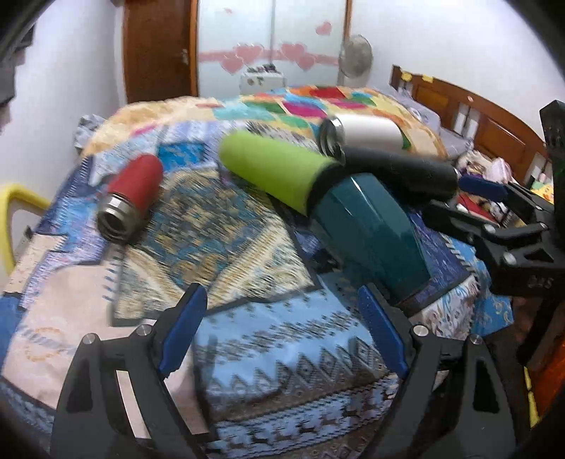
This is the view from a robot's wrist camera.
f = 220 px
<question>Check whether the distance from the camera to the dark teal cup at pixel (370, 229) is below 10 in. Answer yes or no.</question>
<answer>Yes.</answer>
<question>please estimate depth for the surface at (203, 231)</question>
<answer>8 in.</answer>
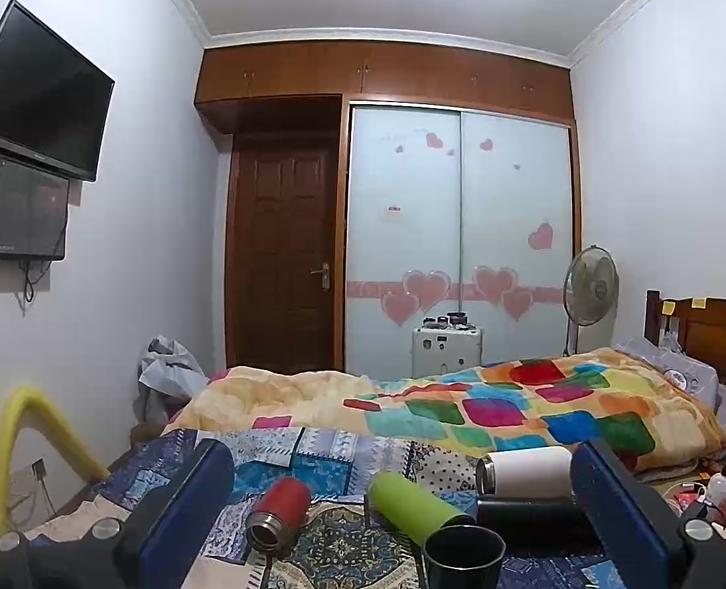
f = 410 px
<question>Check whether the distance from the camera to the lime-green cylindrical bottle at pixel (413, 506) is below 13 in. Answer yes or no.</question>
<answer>No.</answer>
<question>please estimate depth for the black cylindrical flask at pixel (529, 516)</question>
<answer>15 in.</answer>
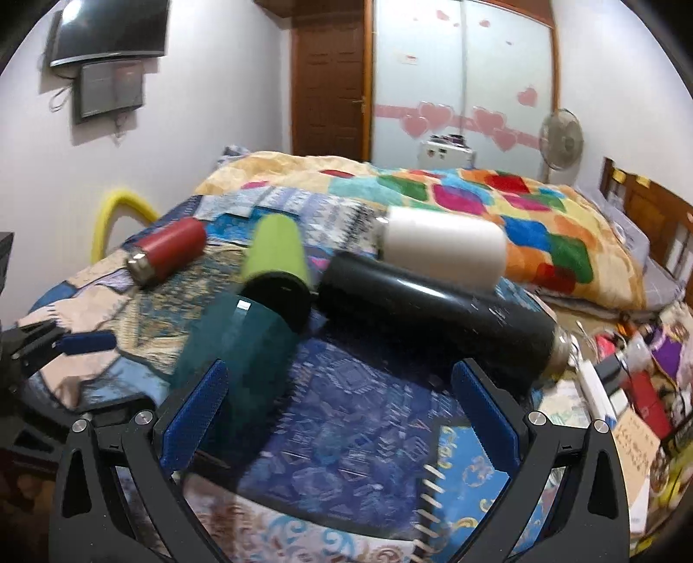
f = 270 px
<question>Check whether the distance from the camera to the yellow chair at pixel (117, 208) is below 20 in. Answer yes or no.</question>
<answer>No.</answer>
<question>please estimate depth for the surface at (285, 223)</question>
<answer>12 in.</answer>
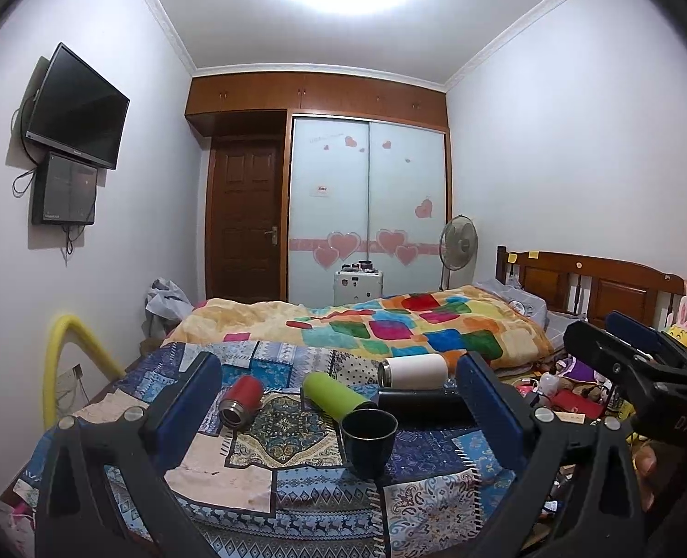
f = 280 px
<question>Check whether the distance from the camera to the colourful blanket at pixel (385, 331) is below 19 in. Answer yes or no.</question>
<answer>No.</answer>
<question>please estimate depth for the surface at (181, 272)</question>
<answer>93 in.</answer>
